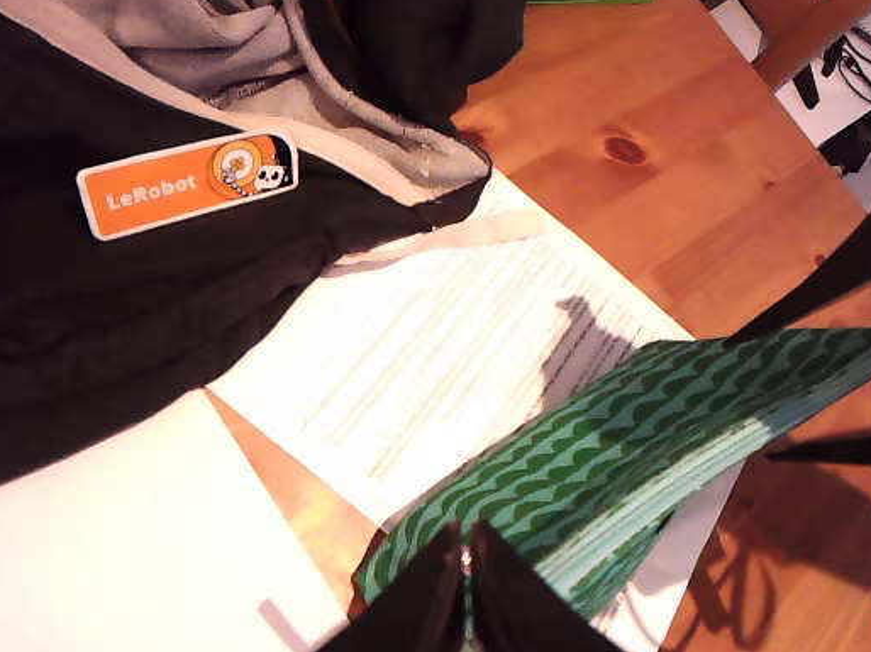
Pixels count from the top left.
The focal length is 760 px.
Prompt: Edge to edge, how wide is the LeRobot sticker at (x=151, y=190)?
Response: A gripper closing on the LeRobot sticker at (x=151, y=190) needs an opening of about 3.2 cm.

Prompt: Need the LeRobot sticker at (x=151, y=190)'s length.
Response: The estimate for the length of the LeRobot sticker at (x=151, y=190) is 10.0 cm.

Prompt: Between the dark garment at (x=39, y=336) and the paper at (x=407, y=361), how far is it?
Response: As the crow flies, the paper at (x=407, y=361) to the dark garment at (x=39, y=336) is 16.2 cm.

